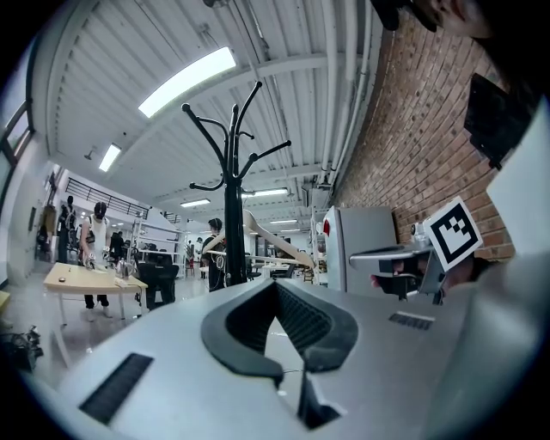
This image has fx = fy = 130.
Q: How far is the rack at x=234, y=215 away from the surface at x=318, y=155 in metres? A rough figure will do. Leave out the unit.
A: 2.6
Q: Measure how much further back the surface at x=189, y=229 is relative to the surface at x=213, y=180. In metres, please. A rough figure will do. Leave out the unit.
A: 1.0
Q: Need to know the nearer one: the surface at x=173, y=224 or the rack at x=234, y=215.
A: rack at x=234, y=215
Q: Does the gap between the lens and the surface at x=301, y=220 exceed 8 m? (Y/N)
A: N
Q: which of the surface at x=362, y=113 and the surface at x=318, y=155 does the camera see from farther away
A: surface at x=318, y=155
